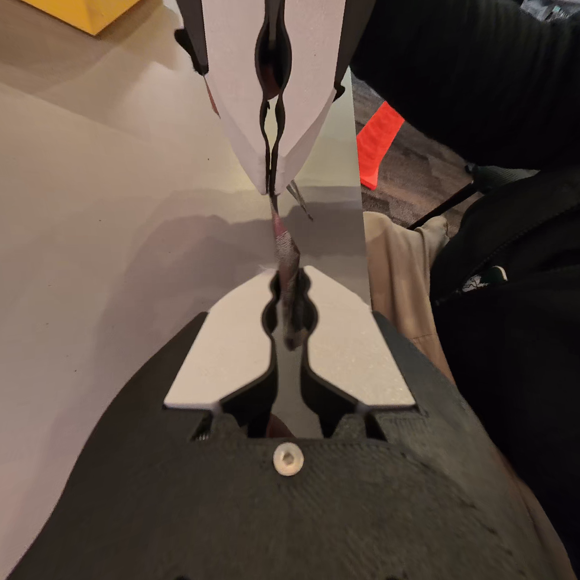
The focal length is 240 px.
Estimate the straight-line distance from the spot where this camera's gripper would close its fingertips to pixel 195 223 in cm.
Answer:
13.6

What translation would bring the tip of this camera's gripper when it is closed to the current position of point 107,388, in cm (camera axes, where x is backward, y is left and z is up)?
(-1.7, 12.0, -7.6)

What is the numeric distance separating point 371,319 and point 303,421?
144 millimetres

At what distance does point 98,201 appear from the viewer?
0.21 m

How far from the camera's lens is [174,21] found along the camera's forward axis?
337mm

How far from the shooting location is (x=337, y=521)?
41 mm

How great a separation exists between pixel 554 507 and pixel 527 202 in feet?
0.92

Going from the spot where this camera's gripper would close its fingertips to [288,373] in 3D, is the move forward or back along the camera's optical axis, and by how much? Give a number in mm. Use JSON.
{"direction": "forward", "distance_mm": 64}

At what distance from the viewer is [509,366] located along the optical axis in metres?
0.22

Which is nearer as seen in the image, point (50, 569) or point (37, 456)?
point (50, 569)

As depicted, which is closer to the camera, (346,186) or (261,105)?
(261,105)

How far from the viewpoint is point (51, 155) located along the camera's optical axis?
0.21 m

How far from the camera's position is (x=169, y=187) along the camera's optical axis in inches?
9.26

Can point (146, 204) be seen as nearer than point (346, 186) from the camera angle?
Yes

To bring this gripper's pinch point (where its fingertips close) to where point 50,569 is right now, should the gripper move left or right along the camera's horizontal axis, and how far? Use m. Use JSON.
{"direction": "left", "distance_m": 0.037}

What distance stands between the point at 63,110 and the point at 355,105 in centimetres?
221.9

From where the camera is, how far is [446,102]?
0.804ft

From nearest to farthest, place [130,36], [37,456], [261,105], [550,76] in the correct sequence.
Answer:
[261,105], [37,456], [550,76], [130,36]

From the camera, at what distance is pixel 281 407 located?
0.638 feet

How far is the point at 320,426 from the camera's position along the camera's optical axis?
7.85 inches

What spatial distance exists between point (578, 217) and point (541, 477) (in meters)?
0.23

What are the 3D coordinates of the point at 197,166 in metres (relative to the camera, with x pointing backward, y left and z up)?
(-0.257, 0.097, 0.130)

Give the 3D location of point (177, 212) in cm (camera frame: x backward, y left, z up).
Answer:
(-22.8, 10.6, 7.2)

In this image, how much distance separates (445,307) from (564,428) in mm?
133

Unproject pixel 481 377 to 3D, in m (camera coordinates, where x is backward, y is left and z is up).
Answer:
(-0.244, -0.192, -0.088)

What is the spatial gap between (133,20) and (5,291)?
374 millimetres

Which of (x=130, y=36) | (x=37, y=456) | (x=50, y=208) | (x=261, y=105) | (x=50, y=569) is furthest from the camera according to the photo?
(x=130, y=36)
